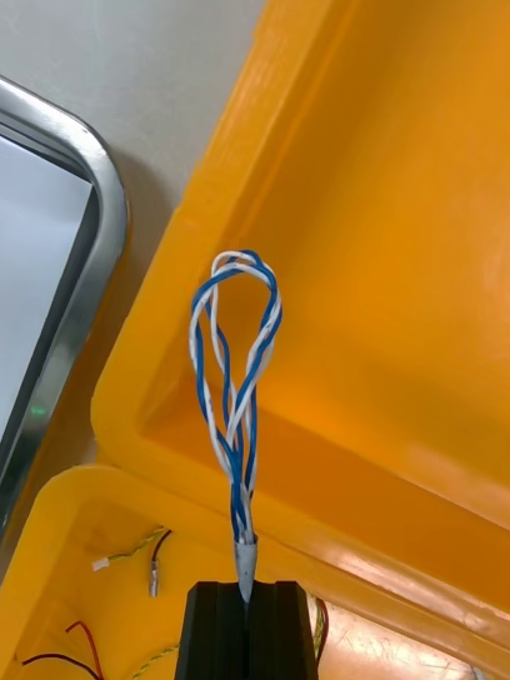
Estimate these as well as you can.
**Depth to point (19,145), please. (Unit: m)**
Somewhere near 0.211 meters.

**Taking 0.097 meters as the threshold, is point (339,410) beyond it from the camera?**
Yes.

**Point (454,520): less than 0.51 meters from camera?**
Yes.

**Tell me how far into the scene point (141,350) sits, measured from the camera. (Unit: m)**
The depth is 0.166 meters.

**How far is point (141,350) to point (19,145) in m?**
Straight line: 0.116 meters.

